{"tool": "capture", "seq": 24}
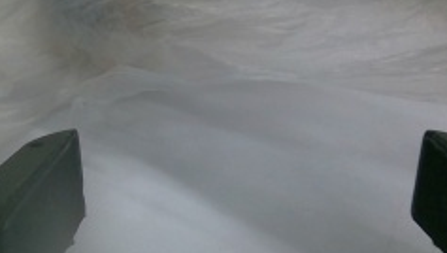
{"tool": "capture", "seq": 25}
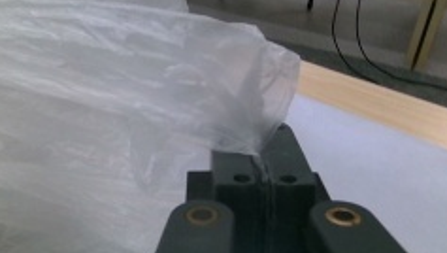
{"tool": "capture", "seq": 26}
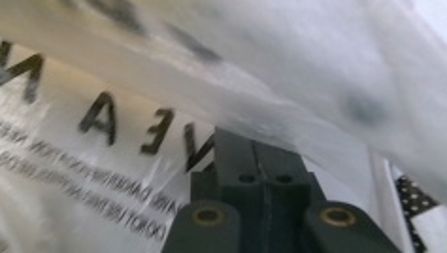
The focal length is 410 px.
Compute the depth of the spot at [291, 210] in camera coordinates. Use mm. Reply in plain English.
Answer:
From the lens, the spot at [291, 210] is about 86 millimetres away.
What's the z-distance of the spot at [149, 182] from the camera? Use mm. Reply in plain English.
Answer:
Measured from the camera, the spot at [149, 182] is 150 millimetres away.
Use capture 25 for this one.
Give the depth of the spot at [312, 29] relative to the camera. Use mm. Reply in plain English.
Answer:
Looking through the camera, the spot at [312, 29] is about 1710 millimetres away.
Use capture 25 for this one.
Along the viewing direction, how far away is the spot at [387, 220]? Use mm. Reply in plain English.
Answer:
The z-distance from the camera to the spot at [387, 220] is 242 millimetres.
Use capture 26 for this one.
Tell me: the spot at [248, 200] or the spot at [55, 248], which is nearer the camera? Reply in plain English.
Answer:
Comparing how far the spot at [248, 200] and the spot at [55, 248] are from the camera, the nearer is the spot at [248, 200].
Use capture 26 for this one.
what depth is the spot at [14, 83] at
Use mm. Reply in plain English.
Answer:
The distance from the camera to the spot at [14, 83] is 162 millimetres.
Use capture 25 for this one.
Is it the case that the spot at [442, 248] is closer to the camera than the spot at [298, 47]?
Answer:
Yes
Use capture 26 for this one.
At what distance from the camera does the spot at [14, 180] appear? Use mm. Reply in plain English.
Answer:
Measured from the camera, the spot at [14, 180] is 154 millimetres away.
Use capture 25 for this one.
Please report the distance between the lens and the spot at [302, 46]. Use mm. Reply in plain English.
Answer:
Relative to the camera, the spot at [302, 46] sits at a depth of 1624 millimetres.
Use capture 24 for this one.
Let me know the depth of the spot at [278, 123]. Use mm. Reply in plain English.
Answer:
Along the camera's viewing axis, the spot at [278, 123] is 261 millimetres out.
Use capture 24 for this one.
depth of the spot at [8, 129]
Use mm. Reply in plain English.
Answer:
The camera is separated from the spot at [8, 129] by 262 millimetres.
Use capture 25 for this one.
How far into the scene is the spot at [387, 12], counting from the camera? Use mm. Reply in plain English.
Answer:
Seen from the camera, the spot at [387, 12] lies at a depth of 1764 millimetres.
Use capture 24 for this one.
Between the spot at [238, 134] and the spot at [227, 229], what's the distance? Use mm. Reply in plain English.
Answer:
The actual distance between the spot at [238, 134] and the spot at [227, 229] is close to 72 millimetres.
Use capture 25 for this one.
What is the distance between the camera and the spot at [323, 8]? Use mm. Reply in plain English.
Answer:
The spot at [323, 8] lies at roughly 1820 millimetres from the camera.
